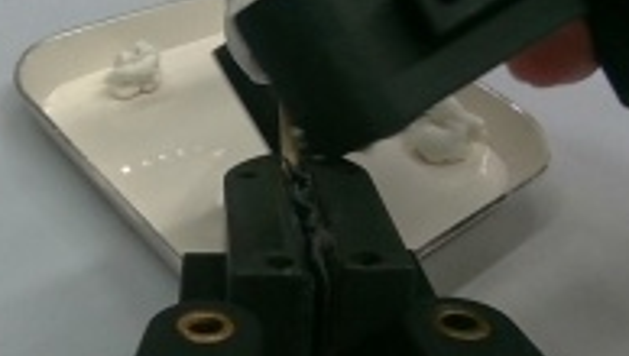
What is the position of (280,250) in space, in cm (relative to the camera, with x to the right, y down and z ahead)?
(-0.4, 0.9, 8.2)

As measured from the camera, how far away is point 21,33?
0.29 m

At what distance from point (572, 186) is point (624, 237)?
0.03 m

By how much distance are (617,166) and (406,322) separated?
0.24m

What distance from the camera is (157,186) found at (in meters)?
0.23

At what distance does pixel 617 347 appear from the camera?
221 millimetres

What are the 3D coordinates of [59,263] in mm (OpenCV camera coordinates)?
(-76, 25, 201)

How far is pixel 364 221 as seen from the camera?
0.09 metres

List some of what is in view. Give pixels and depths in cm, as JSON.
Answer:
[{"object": "shallow white tray", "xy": [89, 118], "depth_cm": 24.8}]

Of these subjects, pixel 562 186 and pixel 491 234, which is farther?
pixel 562 186

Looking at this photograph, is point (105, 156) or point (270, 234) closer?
point (270, 234)

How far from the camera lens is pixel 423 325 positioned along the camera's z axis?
0.243 ft

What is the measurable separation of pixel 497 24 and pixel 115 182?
0.16 metres

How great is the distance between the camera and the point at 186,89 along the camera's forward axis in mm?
273

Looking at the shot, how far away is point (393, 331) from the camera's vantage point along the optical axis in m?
0.08

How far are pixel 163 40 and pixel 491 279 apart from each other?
158mm

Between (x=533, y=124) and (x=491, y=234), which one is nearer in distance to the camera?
(x=491, y=234)

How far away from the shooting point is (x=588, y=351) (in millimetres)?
217
